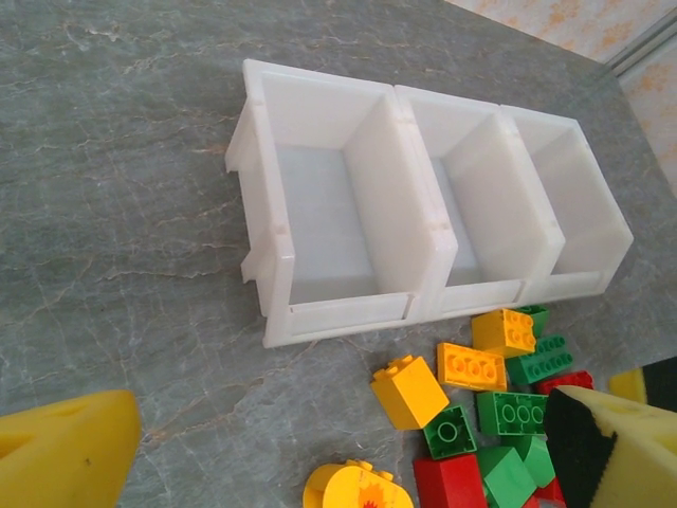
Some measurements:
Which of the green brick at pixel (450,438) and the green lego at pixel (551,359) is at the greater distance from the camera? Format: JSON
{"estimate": "green lego"}

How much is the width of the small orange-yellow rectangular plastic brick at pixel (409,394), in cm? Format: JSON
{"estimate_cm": 4.2}

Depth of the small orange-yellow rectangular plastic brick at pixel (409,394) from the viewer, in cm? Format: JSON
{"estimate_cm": 28.1}

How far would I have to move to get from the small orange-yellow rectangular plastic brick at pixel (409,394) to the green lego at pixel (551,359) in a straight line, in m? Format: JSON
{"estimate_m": 0.167}

